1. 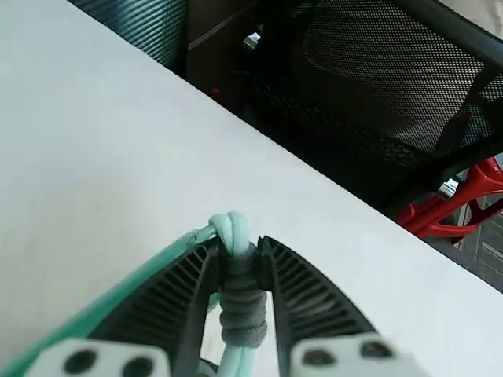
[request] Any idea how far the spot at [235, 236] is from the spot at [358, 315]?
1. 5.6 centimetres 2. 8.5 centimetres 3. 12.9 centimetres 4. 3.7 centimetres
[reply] 1.
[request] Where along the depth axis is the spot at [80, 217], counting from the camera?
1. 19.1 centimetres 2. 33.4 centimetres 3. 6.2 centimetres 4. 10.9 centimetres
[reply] 2.
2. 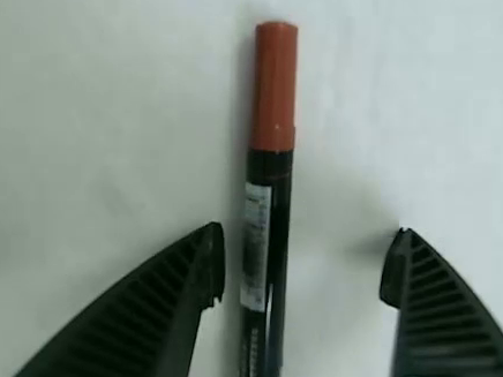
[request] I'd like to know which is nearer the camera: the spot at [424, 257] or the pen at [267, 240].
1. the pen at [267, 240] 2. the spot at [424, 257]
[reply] 2.
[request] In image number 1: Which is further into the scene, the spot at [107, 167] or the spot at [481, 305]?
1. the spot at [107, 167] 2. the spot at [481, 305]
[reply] 2.
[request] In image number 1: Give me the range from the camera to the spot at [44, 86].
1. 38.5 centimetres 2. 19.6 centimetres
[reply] 1.
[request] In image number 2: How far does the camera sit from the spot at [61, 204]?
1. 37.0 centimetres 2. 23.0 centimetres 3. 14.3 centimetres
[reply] 3.
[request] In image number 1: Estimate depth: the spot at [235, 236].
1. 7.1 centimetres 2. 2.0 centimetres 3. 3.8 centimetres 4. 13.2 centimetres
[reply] 4.
